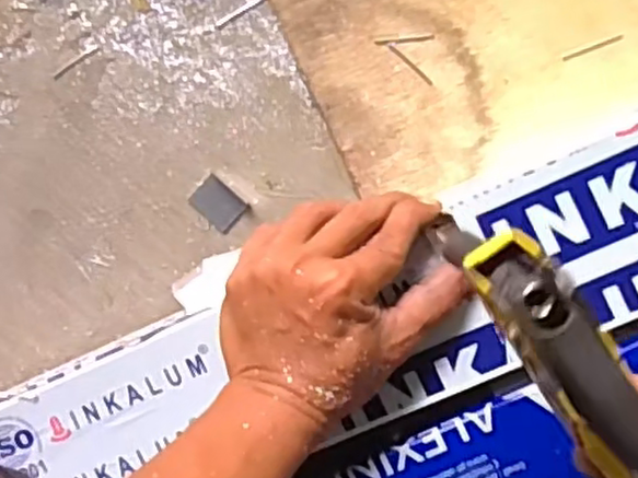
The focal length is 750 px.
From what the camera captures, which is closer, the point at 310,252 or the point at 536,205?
the point at 310,252

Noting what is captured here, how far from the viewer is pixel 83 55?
461 mm

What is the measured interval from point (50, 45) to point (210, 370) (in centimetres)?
23.0

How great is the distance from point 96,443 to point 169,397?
0.053 m

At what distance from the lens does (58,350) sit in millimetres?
486

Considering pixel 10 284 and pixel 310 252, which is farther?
pixel 10 284

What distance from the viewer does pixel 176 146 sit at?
46.7 centimetres

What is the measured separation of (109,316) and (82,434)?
80 millimetres

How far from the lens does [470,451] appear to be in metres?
0.441

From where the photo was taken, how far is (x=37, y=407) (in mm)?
434

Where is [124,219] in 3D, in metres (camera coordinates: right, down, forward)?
(-0.127, -0.013, 0.473)

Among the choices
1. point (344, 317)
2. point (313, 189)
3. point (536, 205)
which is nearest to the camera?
point (344, 317)

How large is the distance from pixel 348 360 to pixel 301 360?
0.023 metres

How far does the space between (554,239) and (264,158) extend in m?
0.174

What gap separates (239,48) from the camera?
1.519ft

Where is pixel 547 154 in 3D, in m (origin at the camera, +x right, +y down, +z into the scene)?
(0.134, -0.051, 0.466)

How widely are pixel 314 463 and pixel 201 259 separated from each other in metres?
0.140

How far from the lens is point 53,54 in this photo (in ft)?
1.505

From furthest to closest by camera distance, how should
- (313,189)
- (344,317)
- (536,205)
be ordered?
(313,189) > (536,205) > (344,317)

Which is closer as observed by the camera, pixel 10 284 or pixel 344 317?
pixel 344 317

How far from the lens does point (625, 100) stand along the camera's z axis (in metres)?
0.465

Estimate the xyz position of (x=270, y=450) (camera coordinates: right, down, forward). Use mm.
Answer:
(-24, 98, 353)

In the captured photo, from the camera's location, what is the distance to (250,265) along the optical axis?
402 mm
